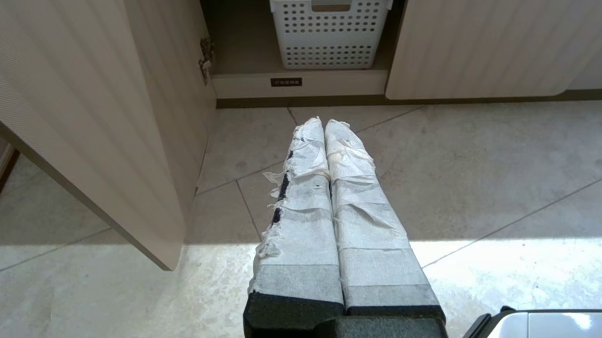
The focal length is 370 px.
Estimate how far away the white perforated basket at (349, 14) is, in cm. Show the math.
Real size ≈ 24.2 cm
Edge pixels: (276, 29), (391, 7)
Size in pixels = √((391 - 276)² + (29 - 7)²) = 117 px
Depth = focal length × real size / size in pixels = 370 × 24.2 / 117 = 76.5 cm
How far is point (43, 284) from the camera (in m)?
0.717
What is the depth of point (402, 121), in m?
0.899
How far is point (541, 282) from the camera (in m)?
0.681
